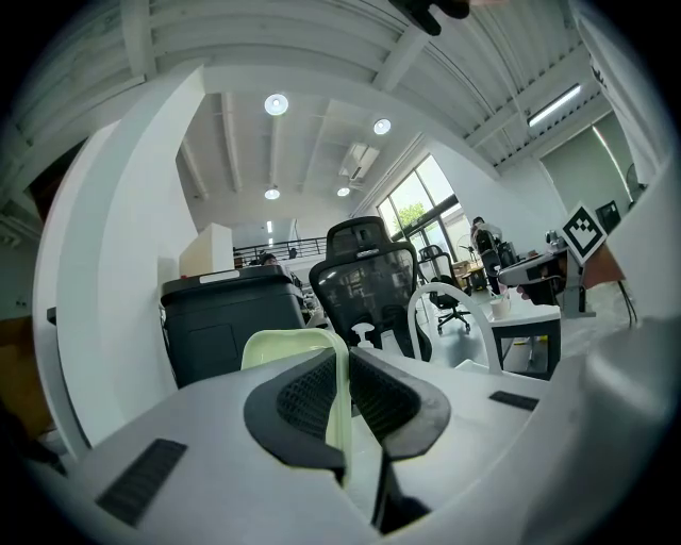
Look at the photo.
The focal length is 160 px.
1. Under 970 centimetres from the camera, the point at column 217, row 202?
yes
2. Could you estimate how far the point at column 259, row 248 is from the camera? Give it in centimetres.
Close to 620.8 centimetres.
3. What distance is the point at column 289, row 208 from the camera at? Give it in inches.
Looks like 270.2 inches.
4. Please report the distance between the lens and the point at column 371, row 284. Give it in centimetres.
Estimated at 72.7 centimetres.
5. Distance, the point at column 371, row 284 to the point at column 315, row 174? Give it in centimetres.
About 711.8 centimetres.
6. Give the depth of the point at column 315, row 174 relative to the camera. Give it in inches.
248.2 inches, roughly.
